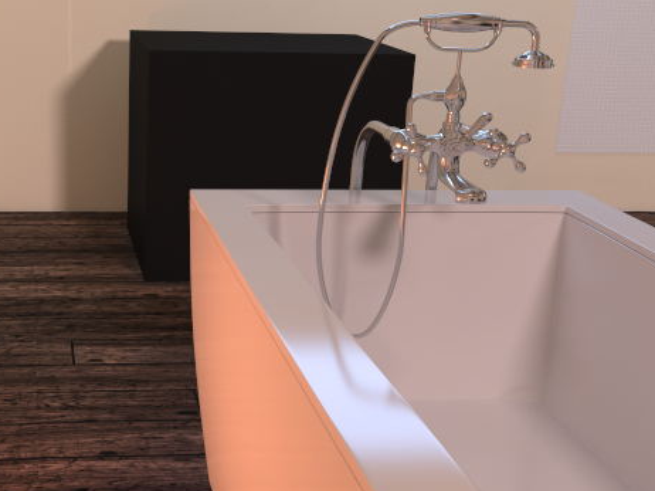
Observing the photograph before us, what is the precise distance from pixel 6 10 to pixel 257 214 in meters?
2.96

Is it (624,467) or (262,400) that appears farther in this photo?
(624,467)

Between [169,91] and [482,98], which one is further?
[482,98]

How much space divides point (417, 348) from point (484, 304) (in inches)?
6.1

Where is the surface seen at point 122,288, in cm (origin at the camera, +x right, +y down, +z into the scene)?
(-68, 14, 411)

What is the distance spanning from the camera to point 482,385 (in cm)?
246

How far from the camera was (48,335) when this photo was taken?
3.59m

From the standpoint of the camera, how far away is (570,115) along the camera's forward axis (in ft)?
18.3

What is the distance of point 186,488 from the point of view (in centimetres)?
265

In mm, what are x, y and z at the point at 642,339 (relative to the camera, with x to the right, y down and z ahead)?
(525, 160, 2154)

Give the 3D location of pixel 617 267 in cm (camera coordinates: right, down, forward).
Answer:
(50, 4, 226)

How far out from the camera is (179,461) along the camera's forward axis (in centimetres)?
278

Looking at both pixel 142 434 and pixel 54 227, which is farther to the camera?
pixel 54 227

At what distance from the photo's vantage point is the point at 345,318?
7.88 ft

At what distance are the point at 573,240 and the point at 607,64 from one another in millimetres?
3279

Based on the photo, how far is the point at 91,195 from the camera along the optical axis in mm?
5205

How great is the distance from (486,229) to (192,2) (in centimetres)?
293

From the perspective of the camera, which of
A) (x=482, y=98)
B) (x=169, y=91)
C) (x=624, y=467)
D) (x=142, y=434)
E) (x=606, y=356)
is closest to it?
(x=624, y=467)

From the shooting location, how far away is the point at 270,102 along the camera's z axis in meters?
4.13

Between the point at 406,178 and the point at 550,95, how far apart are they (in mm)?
3468

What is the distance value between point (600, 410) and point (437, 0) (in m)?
3.32

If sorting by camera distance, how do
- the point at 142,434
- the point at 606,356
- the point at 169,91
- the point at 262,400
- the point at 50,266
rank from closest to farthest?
the point at 262,400
the point at 606,356
the point at 142,434
the point at 169,91
the point at 50,266

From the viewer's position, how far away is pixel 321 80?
4.15m
